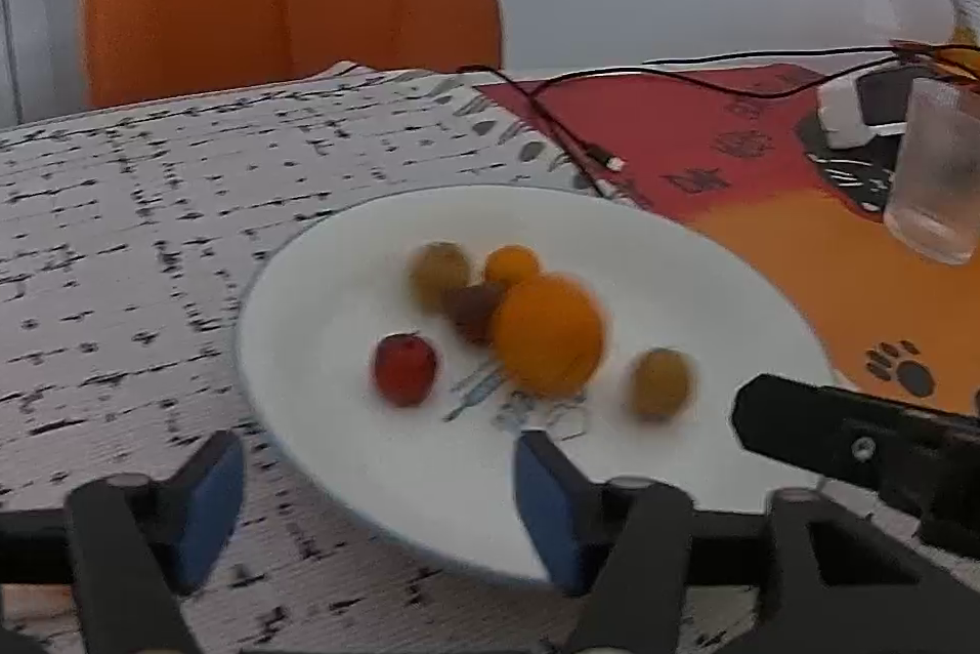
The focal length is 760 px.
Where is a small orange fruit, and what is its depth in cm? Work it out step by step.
Location: (546, 324)
Edge pixels: (506, 293), (590, 376)
Apparent size = √((590 - 506)² + (376 - 293)²) = 118 px
True size ≈ 4.1 cm
Distance from the camera = focal length × true size / apparent size = 760 × 4.1 / 118 = 26.4 cm
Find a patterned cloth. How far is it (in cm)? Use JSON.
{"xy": [11, 315], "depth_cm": 29.4}
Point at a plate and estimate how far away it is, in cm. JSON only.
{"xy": [427, 472], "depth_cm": 23.9}
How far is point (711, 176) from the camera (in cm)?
47.0
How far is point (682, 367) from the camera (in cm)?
24.8
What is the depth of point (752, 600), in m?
0.20
